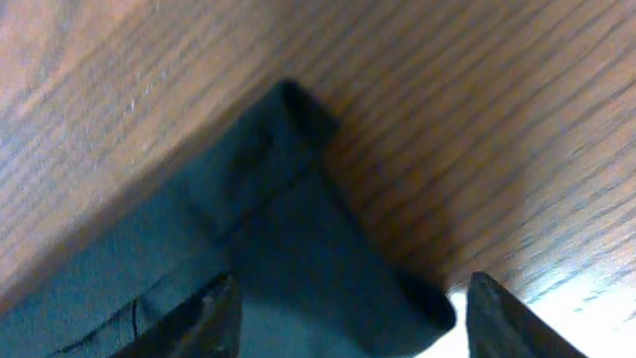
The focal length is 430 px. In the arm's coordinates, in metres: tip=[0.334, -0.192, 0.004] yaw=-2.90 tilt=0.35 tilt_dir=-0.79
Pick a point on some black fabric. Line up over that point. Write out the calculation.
Black fabric: pixel (247, 216)
Spot straight below the gripper: (362, 281)
Error right in the image ~ -0.032 m
Error up in the image ~ 0.014 m
Image right, in the arm's axes = (cos(yaw), sin(yaw)) = (cos(-2.90), sin(-2.90)) = (-0.971, -0.239)
Image up, in the arm's axes = (-sin(yaw), cos(yaw)) = (0.239, -0.971)
Move = error right * image right + error up * image up = -0.032 * (-0.971, -0.239) + 0.014 * (0.239, -0.971) = (0.034, -0.006) m
Goal = tip + move = (0.334, -0.192) + (0.034, -0.006) = (0.368, -0.198) m
Length of the move = sqrt(0.034**2 + (-0.006)**2) = 0.035 m
Lined up before the move (within 0.02 m)? 0.035 >= 0.02, so no
